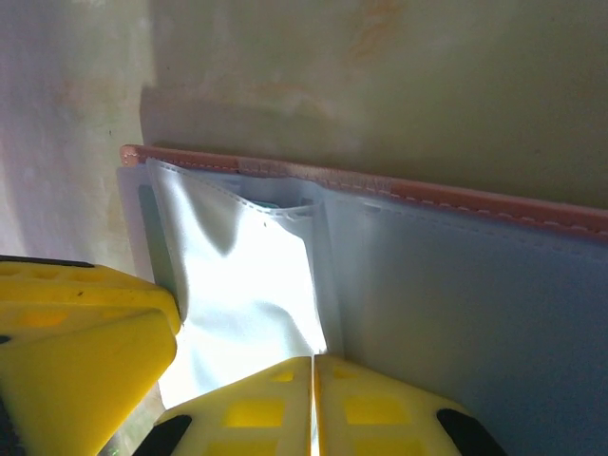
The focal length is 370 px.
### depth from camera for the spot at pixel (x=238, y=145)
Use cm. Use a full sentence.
The spot at pixel (x=238, y=145) lies at roughly 10 centimeters from the camera.

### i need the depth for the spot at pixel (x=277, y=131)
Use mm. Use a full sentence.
The spot at pixel (x=277, y=131) appears at a camera distance of 87 millimeters.

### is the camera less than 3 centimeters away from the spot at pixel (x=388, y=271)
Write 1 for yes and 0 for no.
0

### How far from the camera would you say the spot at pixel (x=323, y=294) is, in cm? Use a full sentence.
The spot at pixel (x=323, y=294) lies at roughly 9 centimeters from the camera.

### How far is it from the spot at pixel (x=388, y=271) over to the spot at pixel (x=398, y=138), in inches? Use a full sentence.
The straight-line distance between the spot at pixel (x=388, y=271) and the spot at pixel (x=398, y=138) is 1 inch.

